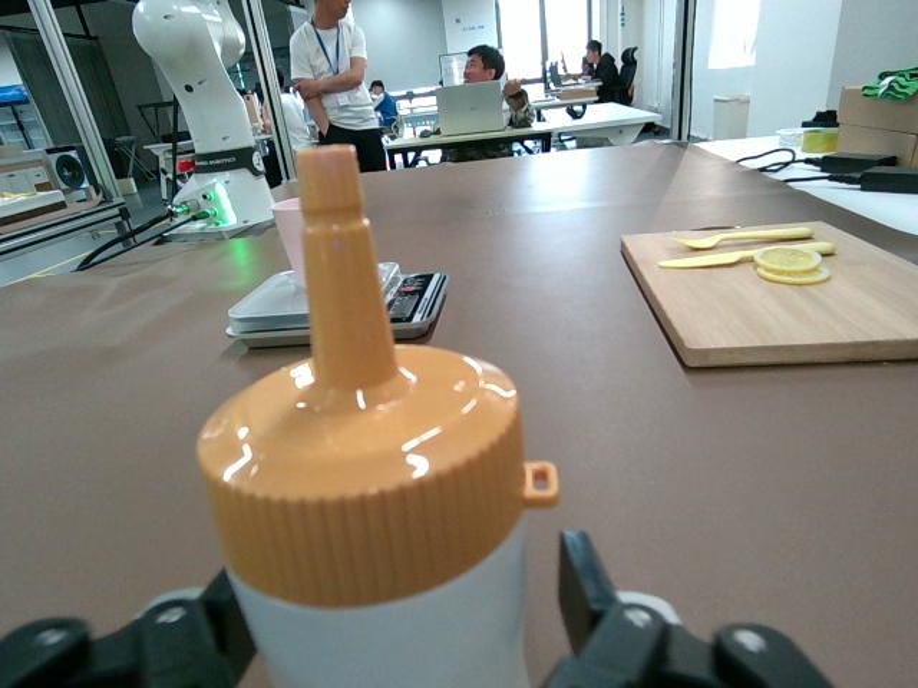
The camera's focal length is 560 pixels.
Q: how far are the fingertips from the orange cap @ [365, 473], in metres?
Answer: The distance from the fingertips to the orange cap @ [365, 473] is 0.092 m.
